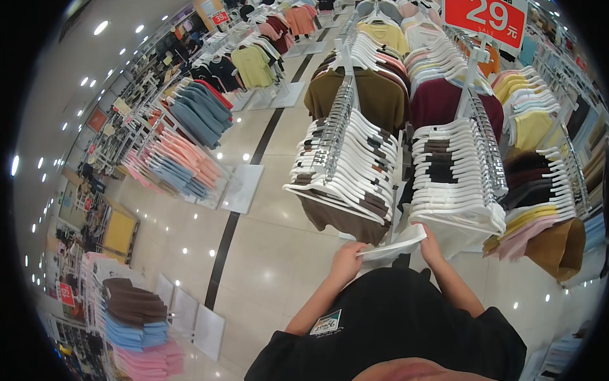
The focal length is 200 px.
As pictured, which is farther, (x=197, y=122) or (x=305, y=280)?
(x=305, y=280)

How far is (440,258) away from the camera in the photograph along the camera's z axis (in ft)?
1.36

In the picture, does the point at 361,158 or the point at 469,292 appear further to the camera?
the point at 361,158

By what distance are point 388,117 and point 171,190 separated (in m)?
2.02

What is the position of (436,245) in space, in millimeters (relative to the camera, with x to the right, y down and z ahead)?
(363, 153, 446)

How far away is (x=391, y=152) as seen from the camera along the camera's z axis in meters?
0.66

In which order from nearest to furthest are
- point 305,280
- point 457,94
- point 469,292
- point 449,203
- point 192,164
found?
point 469,292, point 449,203, point 457,94, point 192,164, point 305,280

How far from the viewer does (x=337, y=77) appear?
662 mm

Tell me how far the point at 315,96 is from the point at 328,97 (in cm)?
5.8

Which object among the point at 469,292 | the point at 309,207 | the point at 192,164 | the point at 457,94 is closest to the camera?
the point at 469,292

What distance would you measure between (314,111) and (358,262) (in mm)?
663

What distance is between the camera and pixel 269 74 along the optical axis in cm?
210.1

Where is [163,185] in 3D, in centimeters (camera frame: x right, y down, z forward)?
(-141.3, -5.5, 161.6)

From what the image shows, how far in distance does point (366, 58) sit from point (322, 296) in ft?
2.66

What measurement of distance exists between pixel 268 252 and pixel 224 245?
2.021 ft

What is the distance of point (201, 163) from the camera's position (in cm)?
148.8

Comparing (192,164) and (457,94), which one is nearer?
(457,94)

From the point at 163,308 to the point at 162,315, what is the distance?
7.6 cm

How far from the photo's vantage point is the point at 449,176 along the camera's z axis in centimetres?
49.4

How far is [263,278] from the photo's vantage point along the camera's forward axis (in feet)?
5.78

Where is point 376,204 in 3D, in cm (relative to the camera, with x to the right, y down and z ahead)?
(21.8, 4.1, 57.4)

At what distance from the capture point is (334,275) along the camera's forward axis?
1.542 feet

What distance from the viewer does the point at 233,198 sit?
2349 millimetres
